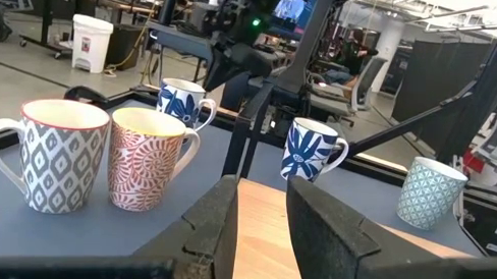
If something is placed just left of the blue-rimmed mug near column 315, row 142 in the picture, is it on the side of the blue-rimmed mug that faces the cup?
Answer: yes
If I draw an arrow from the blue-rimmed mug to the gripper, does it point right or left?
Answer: left
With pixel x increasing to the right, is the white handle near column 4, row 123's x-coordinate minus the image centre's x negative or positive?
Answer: negative
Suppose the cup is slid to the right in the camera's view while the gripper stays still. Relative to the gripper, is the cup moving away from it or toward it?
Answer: toward it
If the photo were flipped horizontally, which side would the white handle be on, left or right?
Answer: right
